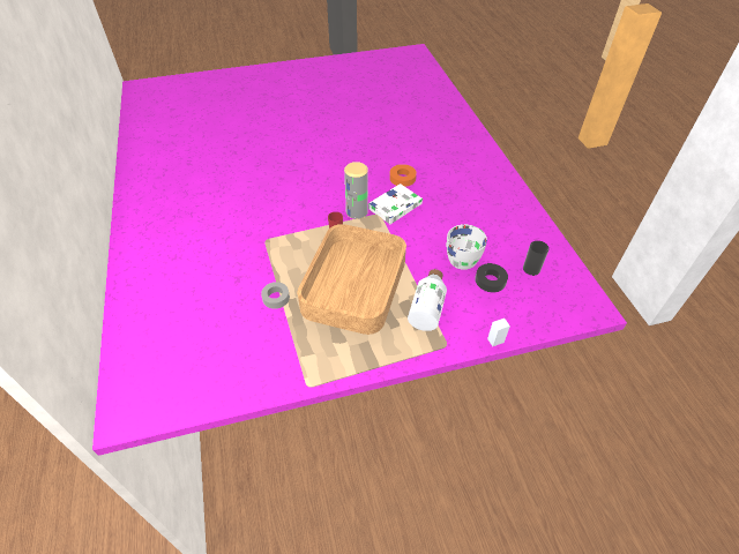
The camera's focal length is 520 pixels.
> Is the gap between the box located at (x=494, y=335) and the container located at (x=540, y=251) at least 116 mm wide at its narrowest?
yes
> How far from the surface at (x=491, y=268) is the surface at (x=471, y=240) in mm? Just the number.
83
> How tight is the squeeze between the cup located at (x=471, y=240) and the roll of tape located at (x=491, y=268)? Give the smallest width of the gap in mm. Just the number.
12
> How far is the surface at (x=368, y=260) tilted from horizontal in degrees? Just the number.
0
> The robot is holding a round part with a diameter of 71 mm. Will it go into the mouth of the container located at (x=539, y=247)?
no
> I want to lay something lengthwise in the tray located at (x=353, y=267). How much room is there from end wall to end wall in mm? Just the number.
220
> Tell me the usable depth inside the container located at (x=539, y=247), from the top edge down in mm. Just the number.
66
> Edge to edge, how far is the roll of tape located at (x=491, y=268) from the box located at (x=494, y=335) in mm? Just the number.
109
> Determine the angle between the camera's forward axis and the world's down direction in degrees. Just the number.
41
